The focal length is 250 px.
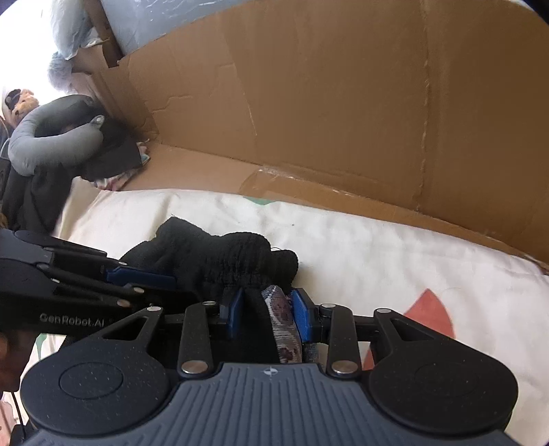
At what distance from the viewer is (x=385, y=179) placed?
239 mm

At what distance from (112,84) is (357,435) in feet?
2.099

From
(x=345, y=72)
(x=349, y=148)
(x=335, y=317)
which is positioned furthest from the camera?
(x=349, y=148)

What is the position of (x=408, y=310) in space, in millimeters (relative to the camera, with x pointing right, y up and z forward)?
(96, -53, 157)

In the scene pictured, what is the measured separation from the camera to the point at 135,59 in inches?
12.72

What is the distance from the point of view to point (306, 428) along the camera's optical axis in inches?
1.49

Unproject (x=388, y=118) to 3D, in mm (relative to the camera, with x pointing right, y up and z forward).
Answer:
(99, 100, 185)

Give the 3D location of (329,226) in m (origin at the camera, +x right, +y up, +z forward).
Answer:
(0.050, 0.008, 0.221)

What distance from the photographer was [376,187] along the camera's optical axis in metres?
0.253

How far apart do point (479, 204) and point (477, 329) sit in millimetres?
111

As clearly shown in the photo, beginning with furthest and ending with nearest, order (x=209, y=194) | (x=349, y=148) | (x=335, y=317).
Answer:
(x=209, y=194) > (x=349, y=148) > (x=335, y=317)

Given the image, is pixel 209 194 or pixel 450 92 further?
pixel 209 194

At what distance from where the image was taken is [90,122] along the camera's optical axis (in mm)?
401

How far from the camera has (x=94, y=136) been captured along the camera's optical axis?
0.400m

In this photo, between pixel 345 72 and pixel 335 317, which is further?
pixel 345 72

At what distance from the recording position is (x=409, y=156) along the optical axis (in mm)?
199

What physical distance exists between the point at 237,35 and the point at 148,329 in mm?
285

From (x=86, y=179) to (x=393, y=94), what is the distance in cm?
47.3

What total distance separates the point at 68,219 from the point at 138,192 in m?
0.150

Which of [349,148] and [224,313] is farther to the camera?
[349,148]

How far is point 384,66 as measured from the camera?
14.8cm

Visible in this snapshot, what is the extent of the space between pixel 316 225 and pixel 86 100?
0.620 meters

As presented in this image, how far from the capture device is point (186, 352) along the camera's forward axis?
0.064 m
